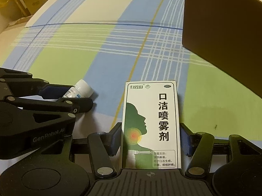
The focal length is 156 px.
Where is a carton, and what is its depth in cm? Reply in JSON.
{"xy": [150, 123], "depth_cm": 13.1}
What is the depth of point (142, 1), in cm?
31.3
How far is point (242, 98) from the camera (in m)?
0.182
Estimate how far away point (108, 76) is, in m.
0.216
